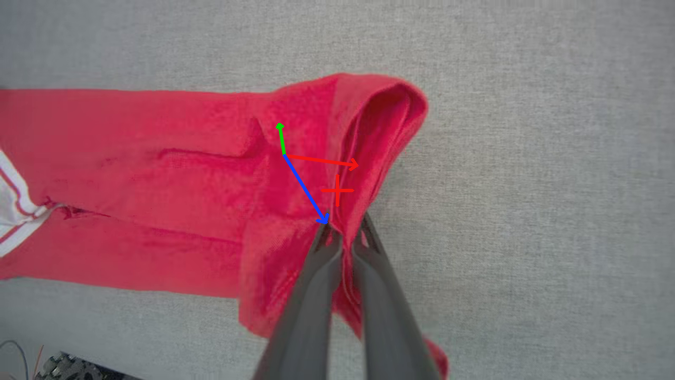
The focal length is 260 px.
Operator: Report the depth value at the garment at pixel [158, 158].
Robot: Roughly 17.8cm
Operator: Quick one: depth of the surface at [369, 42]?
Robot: Roughly 16.0cm
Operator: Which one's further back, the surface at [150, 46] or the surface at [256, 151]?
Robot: The surface at [150, 46]
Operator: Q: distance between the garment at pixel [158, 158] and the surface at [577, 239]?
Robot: Roughly 26.3cm
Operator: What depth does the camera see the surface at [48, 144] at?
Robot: Roughly 19.8cm
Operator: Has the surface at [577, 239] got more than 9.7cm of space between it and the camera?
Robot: Yes
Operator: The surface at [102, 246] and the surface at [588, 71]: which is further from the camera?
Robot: The surface at [102, 246]
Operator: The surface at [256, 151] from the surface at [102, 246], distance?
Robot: Roughly 14.2cm
